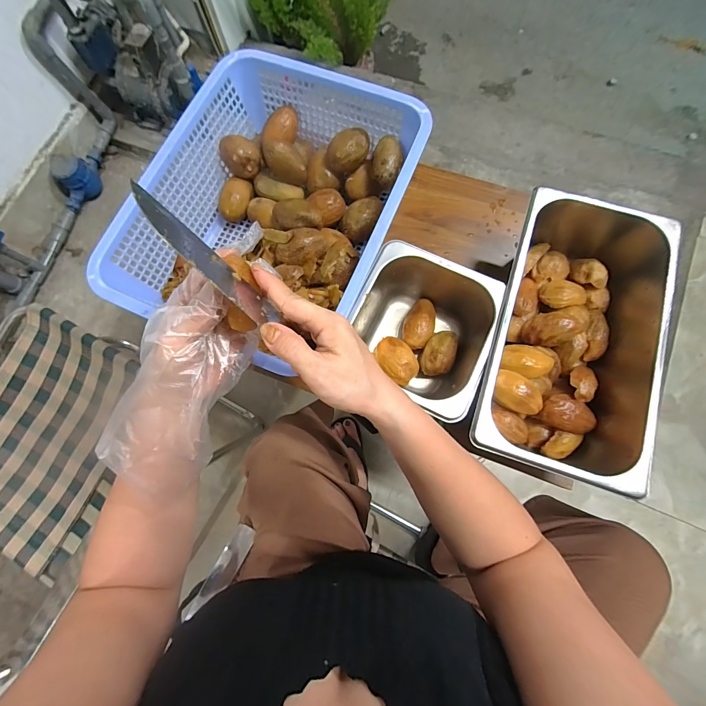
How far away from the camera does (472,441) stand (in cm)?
34.6

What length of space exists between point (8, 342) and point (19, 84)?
2.525 ft

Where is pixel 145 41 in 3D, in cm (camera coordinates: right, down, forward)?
(-54.8, -82.0, 89.0)

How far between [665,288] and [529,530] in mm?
313

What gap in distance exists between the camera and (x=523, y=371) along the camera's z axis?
400mm

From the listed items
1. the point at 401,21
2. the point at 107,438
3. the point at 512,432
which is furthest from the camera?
the point at 401,21

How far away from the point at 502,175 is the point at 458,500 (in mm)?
1141

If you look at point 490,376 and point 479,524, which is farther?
point 490,376

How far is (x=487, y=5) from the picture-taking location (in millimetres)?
1627

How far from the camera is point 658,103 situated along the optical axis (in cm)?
145.6

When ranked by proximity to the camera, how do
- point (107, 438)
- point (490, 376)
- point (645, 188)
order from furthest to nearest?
point (645, 188) → point (490, 376) → point (107, 438)

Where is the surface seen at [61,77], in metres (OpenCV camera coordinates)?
(-0.830, -0.786, 0.962)

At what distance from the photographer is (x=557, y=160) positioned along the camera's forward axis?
3.704 feet

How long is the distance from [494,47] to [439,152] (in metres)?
0.961

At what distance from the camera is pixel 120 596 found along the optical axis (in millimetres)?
271

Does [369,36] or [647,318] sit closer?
[647,318]

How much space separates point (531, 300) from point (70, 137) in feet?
4.590

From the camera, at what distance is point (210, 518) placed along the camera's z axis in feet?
2.834

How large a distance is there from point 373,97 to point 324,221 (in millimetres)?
166

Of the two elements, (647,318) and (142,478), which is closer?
(142,478)

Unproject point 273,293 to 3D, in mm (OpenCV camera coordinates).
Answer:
(-61, -45, 257)

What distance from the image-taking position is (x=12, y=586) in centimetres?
85.9

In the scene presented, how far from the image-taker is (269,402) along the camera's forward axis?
94.5 cm
